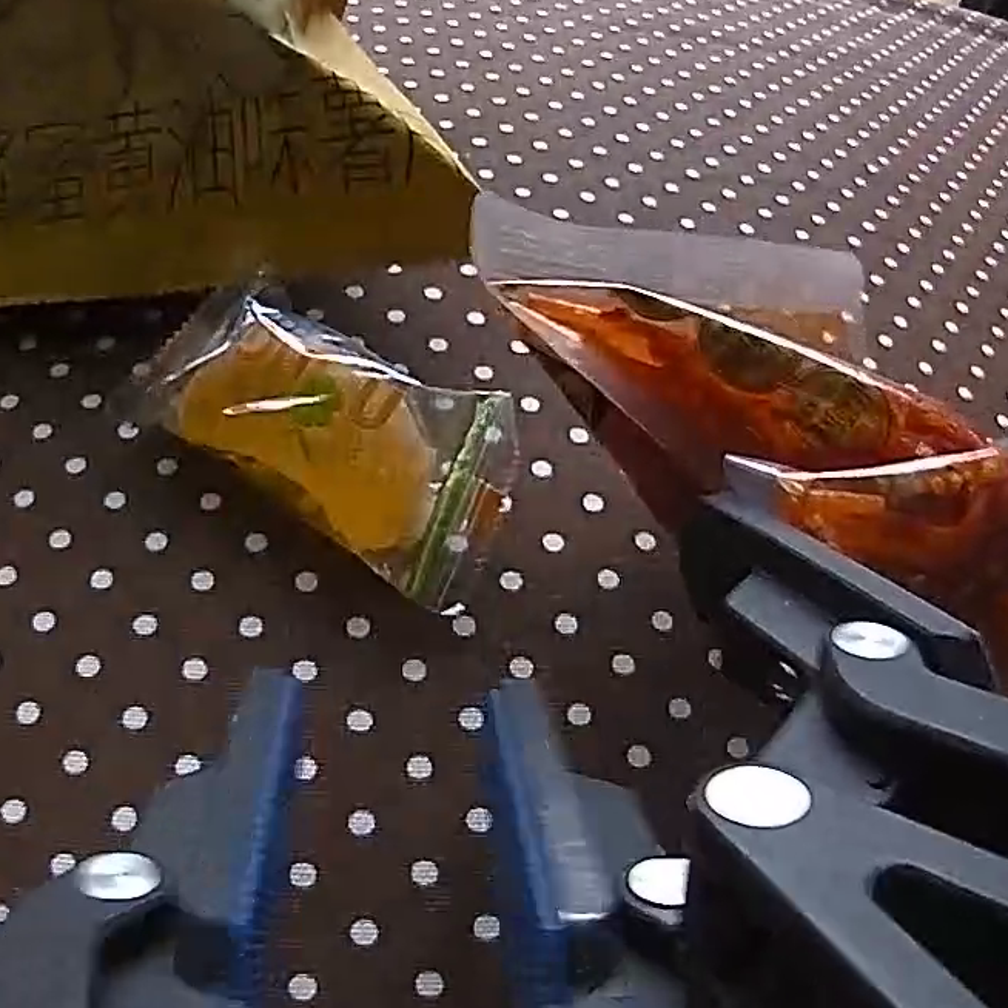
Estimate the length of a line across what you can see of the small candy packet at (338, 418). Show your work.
Actual size ~ 6.1 cm
Endpoints: (188, 322), (496, 521)
Size in the image = sqrt((496 - 188)**2 + (521 - 322)**2) = 367 px
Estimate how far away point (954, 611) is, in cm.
11.1
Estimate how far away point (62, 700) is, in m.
0.132
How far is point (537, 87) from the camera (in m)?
0.262
